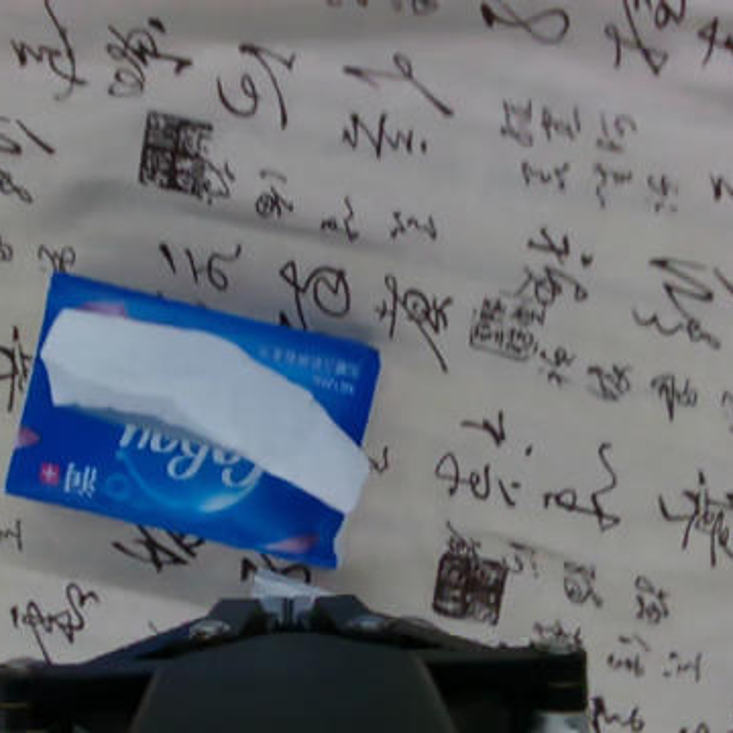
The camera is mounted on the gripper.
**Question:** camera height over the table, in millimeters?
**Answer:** ~413 millimetres.

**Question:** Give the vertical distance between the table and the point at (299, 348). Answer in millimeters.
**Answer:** ~41 millimetres.

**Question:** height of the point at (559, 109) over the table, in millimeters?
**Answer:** ~0 millimetres.

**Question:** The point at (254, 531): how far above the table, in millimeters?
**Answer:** ~46 millimetres.

